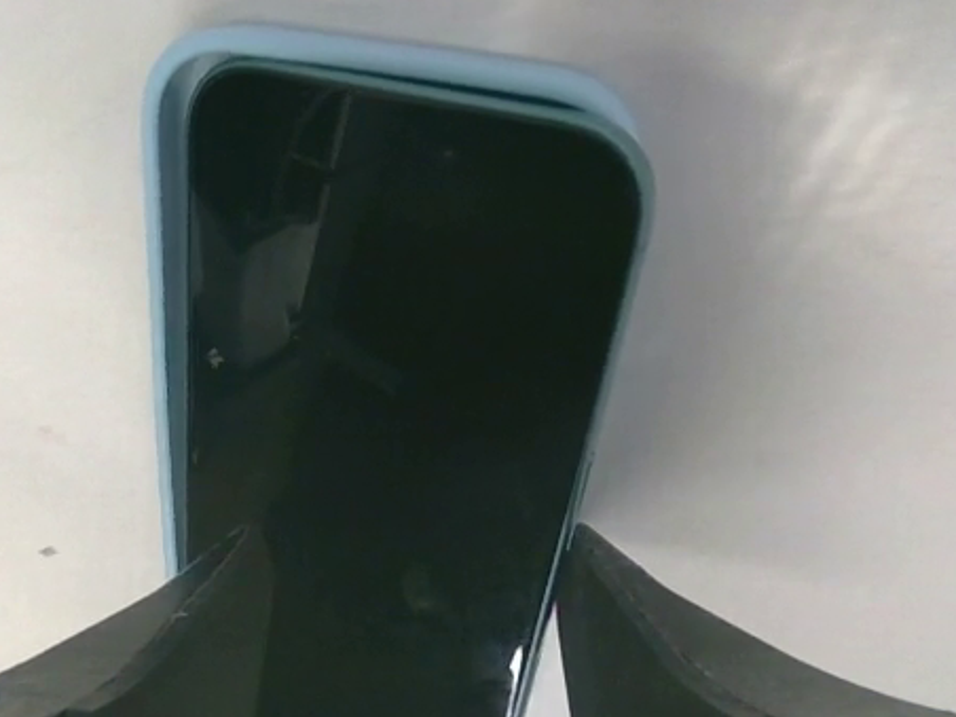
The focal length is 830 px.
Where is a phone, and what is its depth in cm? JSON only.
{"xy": [413, 252], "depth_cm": 12.3}
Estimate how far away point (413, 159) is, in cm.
11.7
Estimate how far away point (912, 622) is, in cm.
15.3
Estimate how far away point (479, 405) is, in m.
0.130
